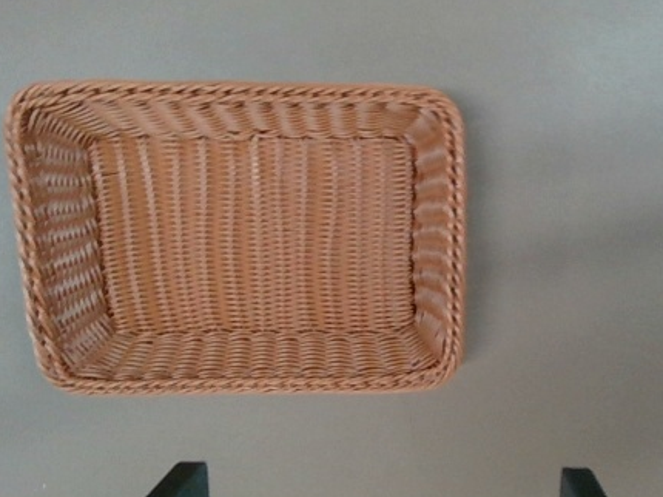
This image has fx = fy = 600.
the brown wicker basket located at [227, 236] depth - 52.3 cm.
the brown wicker basket located at [227, 236] width - 24.4 cm.
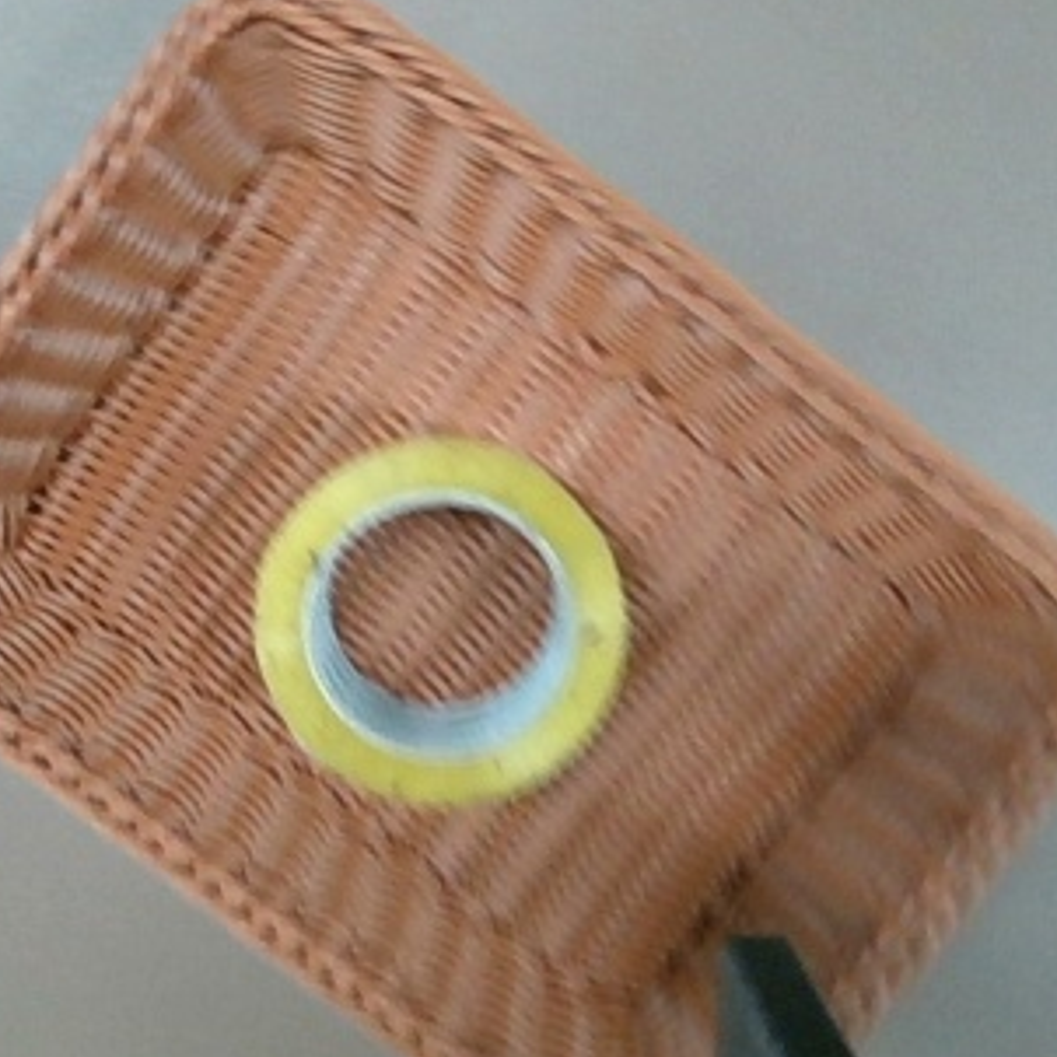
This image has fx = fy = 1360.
the brown wicker basket located at [306, 253] depth - 45.2 cm.
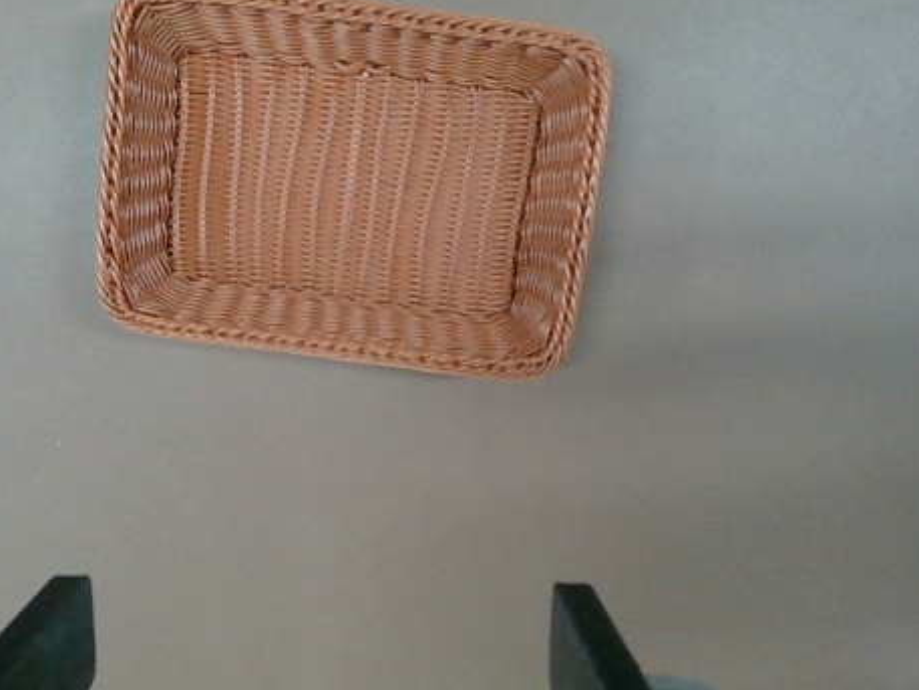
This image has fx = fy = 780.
the brown wicker basket located at [346, 180] depth - 59.9 cm.
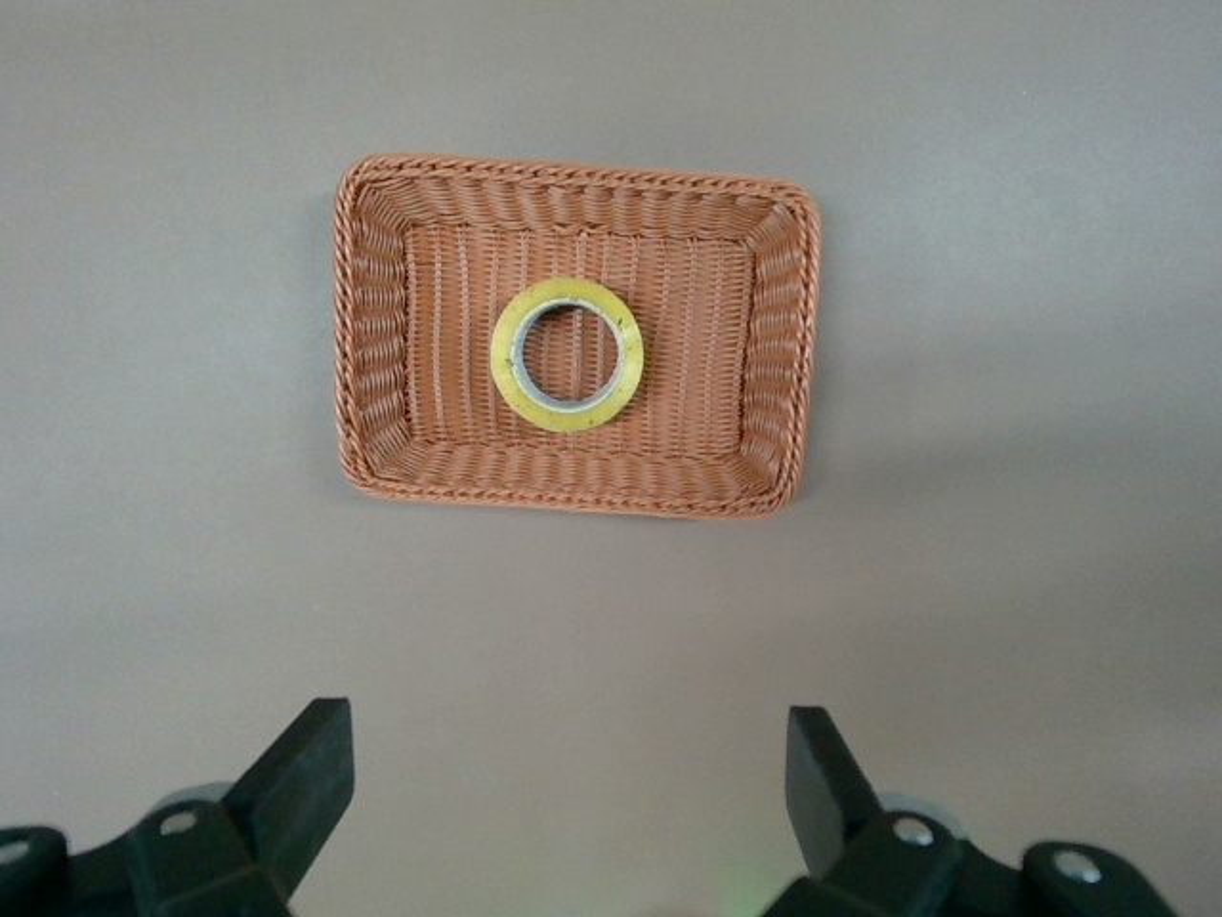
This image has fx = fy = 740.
the brown wicker basket located at [711, 256] depth - 58.1 cm.
